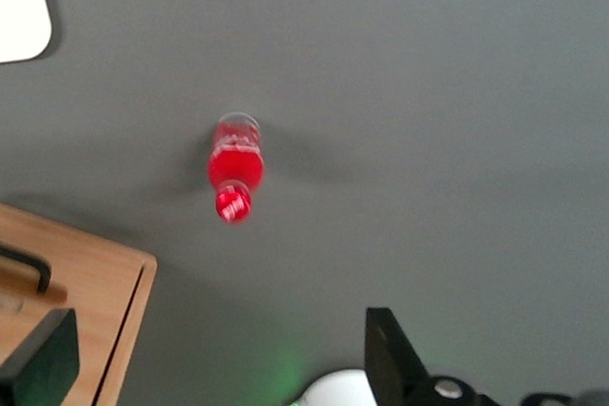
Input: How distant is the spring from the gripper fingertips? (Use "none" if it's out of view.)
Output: none
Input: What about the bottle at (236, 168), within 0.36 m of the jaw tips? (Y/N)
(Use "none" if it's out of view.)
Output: Y
